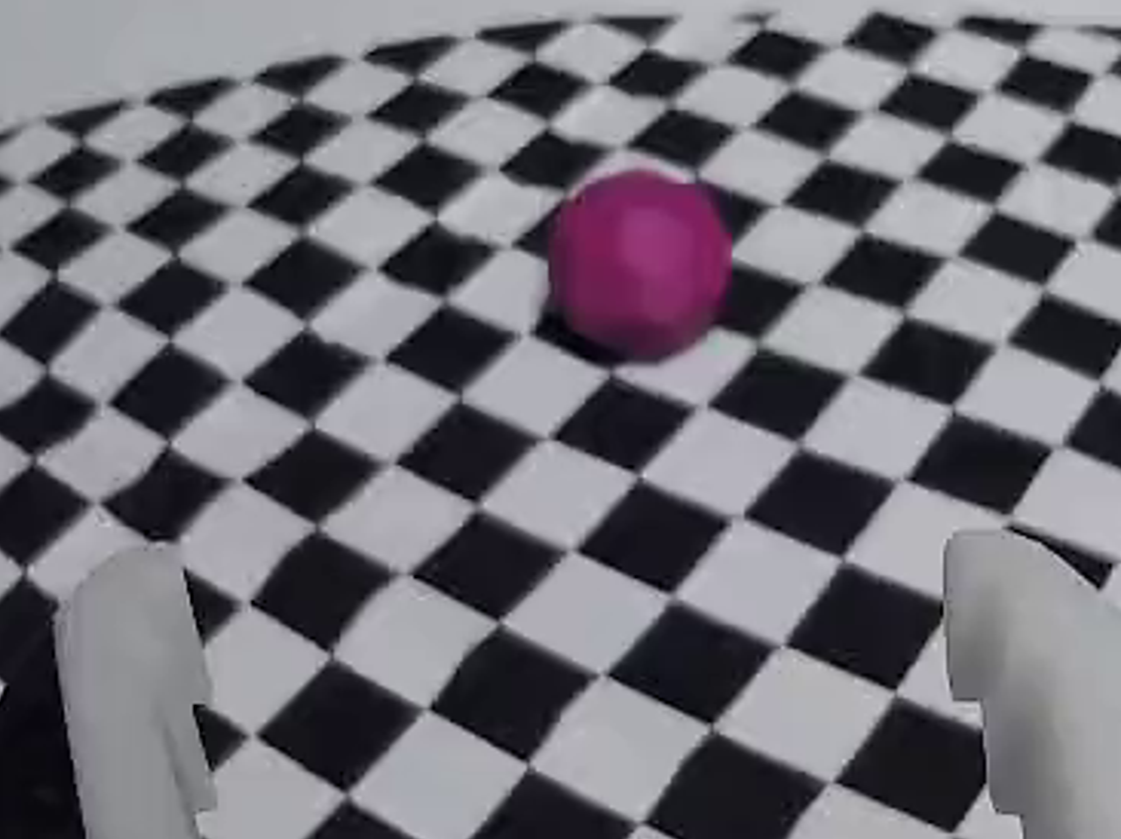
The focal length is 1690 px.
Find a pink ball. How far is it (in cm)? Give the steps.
Position in the image: (638, 252)
Edge pixels: (640, 173), (640, 356)
Span in the image = 356 − 173 = 183 px
True span ≈ 3.3 cm
Depth = focal length × true span ÷ span in the image = 1690 × 3.3 ÷ 183 = 30.5 cm
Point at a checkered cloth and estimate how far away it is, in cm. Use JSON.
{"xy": [592, 736], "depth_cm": 24.7}
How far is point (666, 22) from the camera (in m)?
0.411
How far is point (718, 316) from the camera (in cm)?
32.4
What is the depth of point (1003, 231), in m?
0.344
